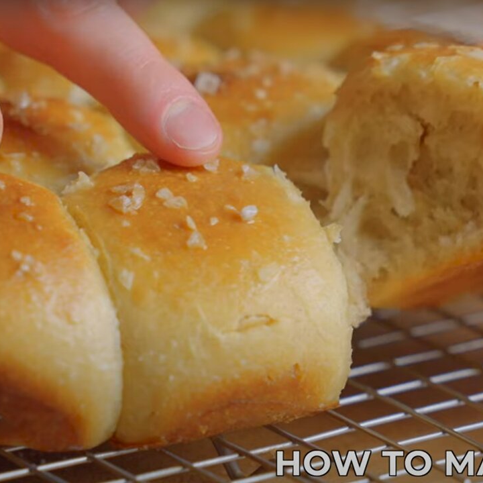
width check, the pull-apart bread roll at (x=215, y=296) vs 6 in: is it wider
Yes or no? No.
